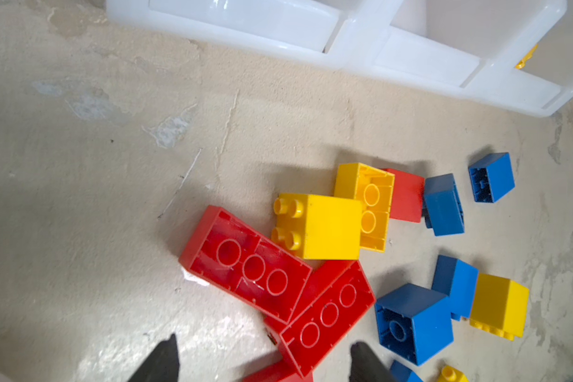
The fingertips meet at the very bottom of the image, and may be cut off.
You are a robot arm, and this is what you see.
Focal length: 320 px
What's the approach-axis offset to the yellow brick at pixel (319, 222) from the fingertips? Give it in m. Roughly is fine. Close to 0.08 metres.
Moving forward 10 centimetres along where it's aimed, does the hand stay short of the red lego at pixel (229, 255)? No.
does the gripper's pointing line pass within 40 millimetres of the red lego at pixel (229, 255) Yes.
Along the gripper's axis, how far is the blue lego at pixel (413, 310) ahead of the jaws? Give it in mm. About 90 millimetres.
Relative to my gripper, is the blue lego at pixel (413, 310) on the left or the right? Should be right.
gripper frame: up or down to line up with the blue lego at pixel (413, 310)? It's down in the gripper's frame.
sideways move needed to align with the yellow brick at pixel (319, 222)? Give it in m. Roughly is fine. Roughly 0.03 metres right.
